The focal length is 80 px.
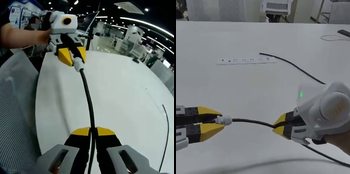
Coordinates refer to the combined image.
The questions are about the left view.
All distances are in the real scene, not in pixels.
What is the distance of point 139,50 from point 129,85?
289.2 cm

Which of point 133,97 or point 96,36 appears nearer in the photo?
point 133,97

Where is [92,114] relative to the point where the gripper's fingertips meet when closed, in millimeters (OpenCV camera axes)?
(0, -22, -6)

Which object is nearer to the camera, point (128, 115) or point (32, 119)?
point (32, 119)

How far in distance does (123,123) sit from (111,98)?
11.2 cm

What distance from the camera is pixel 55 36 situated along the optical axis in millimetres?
166

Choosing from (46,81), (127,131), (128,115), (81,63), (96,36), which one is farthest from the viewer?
(96,36)

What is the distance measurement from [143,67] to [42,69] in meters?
0.998

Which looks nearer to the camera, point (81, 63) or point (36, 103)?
point (81, 63)

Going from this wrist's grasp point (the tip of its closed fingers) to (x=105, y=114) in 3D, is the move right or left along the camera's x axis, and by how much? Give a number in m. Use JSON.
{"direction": "right", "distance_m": 0.051}

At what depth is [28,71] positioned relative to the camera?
0.833ft

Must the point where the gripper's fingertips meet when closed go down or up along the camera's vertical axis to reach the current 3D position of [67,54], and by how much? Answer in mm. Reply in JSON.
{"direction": "up", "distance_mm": 133}

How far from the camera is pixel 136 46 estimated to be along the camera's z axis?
7.382 feet

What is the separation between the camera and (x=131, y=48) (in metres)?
2.584

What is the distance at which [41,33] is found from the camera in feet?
0.658

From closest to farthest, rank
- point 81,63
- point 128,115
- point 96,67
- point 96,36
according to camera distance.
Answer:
1. point 81,63
2. point 128,115
3. point 96,67
4. point 96,36

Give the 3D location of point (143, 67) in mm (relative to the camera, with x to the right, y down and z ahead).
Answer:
(701, -255, 744)

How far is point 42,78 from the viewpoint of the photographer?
301mm

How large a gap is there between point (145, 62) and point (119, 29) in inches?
124.60

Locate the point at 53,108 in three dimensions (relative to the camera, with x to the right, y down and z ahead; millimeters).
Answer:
(-106, 66, 217)

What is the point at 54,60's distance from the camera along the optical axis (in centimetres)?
43.1

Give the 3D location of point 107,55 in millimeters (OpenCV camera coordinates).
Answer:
(187, -293, 654)

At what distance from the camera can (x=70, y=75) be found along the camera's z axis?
0.347m

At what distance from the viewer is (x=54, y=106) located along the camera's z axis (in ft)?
0.734

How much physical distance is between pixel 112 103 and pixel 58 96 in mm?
196

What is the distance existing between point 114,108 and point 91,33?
2.352 ft

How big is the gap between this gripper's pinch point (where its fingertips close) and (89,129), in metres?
0.032
